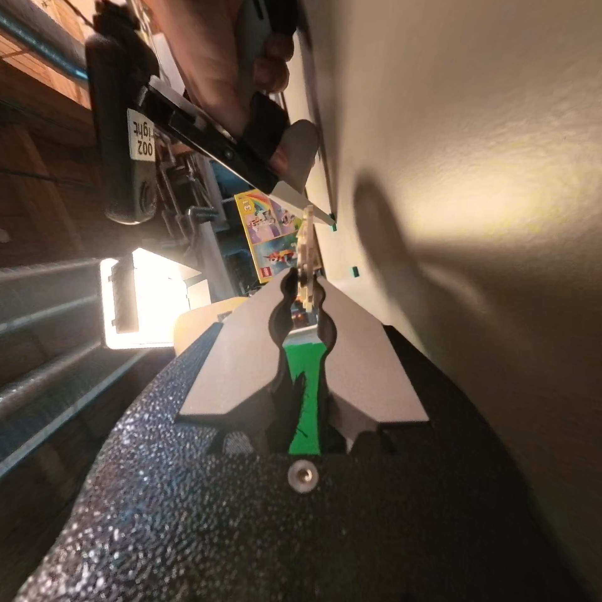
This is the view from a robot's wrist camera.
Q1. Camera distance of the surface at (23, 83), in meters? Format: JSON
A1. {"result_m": 2.3}

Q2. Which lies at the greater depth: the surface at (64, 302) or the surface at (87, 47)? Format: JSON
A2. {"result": "surface at (64, 302)"}

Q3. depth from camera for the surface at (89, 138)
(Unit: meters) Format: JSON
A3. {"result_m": 3.3}

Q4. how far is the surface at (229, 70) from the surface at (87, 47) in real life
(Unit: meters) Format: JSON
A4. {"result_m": 0.1}

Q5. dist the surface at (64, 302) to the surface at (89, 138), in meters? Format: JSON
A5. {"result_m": 2.5}

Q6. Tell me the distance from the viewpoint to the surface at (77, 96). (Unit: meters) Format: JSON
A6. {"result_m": 3.4}

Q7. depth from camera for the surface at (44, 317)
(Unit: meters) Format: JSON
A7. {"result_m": 2.0}

